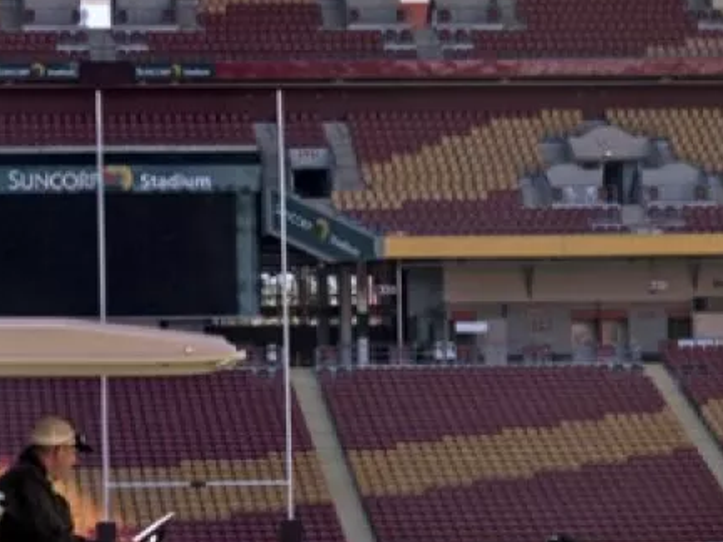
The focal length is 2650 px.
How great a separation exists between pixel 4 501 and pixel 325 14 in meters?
47.6

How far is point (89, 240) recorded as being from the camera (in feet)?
160

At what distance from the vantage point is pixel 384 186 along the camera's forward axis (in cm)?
5328

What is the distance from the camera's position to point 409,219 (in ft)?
171

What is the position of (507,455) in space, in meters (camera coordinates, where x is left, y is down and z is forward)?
(-2.58, 3.29, 47.63)

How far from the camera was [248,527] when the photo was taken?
4478 centimetres

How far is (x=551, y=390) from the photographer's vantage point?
165 ft

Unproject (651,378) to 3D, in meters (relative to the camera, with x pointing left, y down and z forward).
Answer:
(-5.51, 2.06, 51.36)

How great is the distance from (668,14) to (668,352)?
29.6 feet

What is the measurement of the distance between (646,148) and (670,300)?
3173 mm

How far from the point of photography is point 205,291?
48747 mm

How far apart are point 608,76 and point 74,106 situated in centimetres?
1104

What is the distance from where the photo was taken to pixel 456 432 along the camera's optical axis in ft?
159

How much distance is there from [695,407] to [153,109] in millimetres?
12757

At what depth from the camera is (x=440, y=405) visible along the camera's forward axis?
162 feet

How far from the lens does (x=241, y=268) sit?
49084 millimetres

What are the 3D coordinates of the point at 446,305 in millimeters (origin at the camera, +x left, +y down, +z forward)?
(-1701, 698, 54410)

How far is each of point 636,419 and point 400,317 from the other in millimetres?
6681
